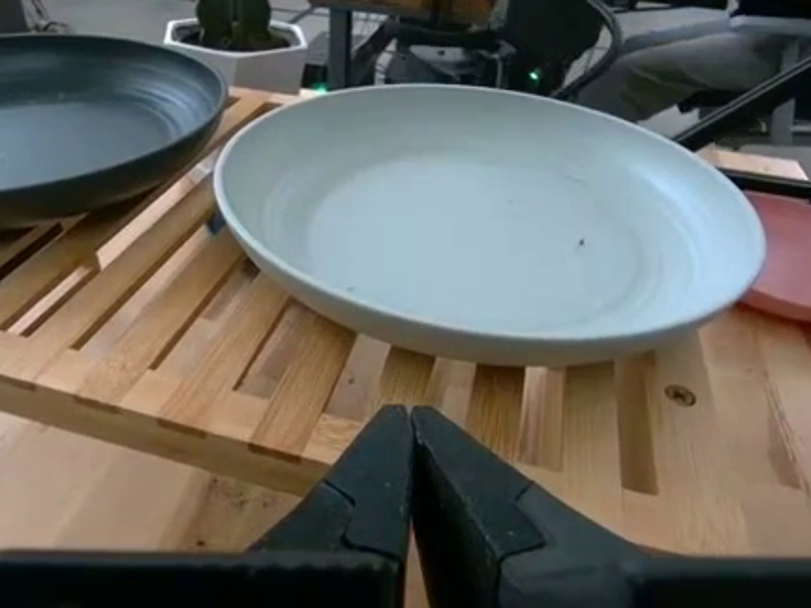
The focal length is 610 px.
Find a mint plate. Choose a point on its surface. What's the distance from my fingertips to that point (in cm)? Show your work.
Where the fingertips would meet: at (415, 435), depth ≈ 11.0 cm
Mint plate: at (487, 211), depth ≈ 25.1 cm
Ahead = object depth − fingertip depth = 25.1 − 11.0 = 14.1 cm
Right of the fingertips ≈ 4.3 cm
Down from the fingertips ≈ -6.8 cm
Straight-line distance = √(ahead² + right² + down²) = √(14.1² + 4.3² + (-6.8)²) = 16.2 cm
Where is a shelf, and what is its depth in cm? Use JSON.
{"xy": [226, 363], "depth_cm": 18.2}
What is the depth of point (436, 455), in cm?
8.3
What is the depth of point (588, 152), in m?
0.265
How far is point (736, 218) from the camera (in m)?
0.205
